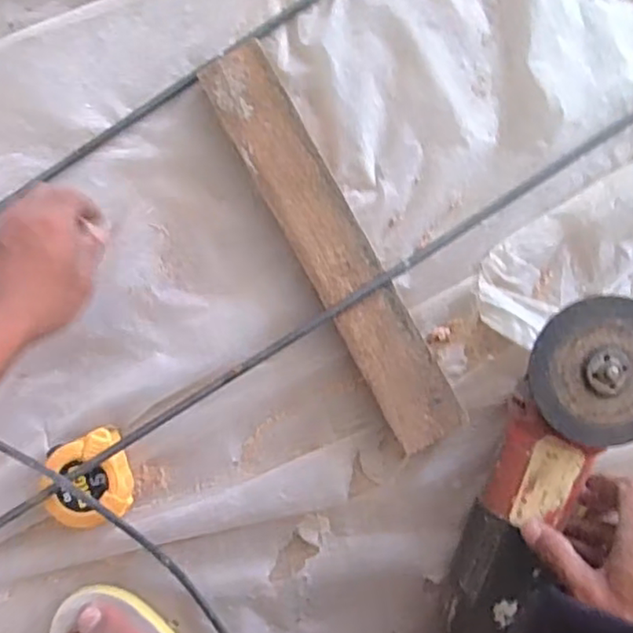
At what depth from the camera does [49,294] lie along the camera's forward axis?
384mm

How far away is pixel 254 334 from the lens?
50.3 centimetres

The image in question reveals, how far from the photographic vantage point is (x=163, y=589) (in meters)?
0.51

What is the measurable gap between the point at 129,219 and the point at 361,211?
0.19 meters

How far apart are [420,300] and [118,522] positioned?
0.29 meters

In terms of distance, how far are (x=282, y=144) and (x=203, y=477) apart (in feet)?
0.89

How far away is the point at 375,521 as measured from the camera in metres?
0.50

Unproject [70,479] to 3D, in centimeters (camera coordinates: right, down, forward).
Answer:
(-18.4, 12.2, 47.0)

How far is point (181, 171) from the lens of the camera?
1.652 feet

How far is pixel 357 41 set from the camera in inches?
19.36

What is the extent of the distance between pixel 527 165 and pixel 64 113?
0.37 metres

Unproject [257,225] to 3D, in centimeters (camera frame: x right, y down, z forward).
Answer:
(-4.6, -7.2, 49.8)

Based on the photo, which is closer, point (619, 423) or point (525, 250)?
point (619, 423)

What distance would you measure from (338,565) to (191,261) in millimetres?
267

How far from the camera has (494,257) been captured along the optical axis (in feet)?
1.60

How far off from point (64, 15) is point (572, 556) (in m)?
0.55

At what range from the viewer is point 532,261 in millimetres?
490

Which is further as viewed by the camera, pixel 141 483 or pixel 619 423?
pixel 141 483

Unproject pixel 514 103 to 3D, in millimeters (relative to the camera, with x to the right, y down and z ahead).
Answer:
(155, -167, 492)

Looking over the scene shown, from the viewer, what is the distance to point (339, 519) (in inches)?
19.54
